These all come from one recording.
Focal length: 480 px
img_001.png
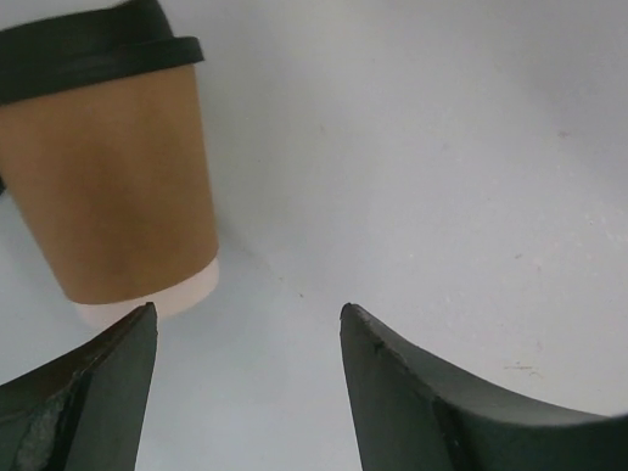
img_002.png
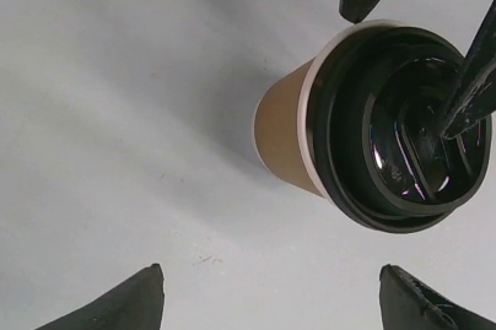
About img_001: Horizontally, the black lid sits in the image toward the left.
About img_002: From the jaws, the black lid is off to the right as seen in the photo.
